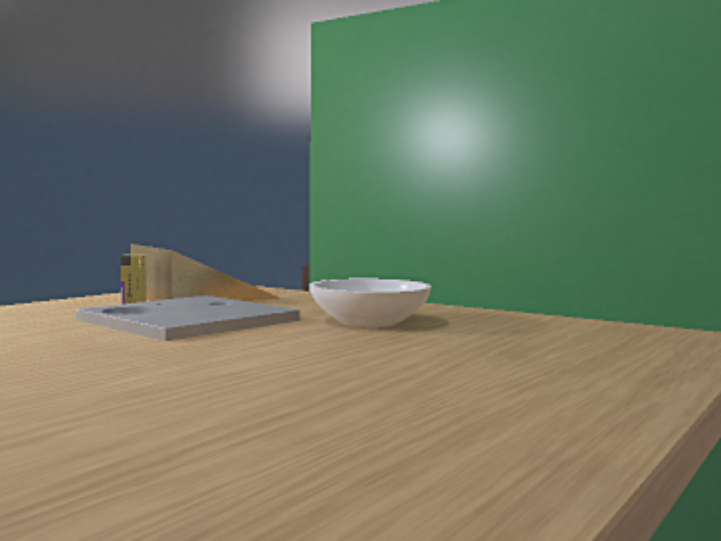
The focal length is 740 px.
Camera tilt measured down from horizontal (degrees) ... 5
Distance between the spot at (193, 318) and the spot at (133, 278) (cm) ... 19.9
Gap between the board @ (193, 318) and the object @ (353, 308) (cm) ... 2.0
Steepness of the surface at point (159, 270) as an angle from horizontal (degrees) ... 90
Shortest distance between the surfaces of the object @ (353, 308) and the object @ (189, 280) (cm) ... 15.0
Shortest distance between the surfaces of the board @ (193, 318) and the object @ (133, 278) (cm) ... 5.4
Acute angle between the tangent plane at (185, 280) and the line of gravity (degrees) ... 0
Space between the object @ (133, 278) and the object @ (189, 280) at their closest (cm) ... 1.1
